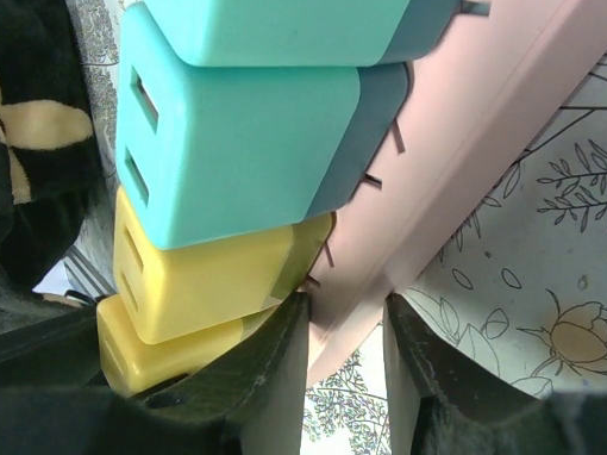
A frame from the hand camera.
- left/right shift for the pink power strip (cm; count left as positive): -2.7
